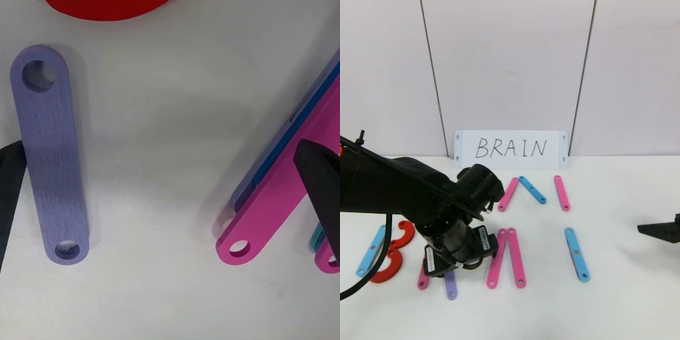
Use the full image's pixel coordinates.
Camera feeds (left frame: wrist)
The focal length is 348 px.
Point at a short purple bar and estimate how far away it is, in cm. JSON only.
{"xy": [51, 152], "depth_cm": 12.0}
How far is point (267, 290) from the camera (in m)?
0.181
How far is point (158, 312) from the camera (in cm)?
17.7
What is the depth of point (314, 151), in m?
0.107
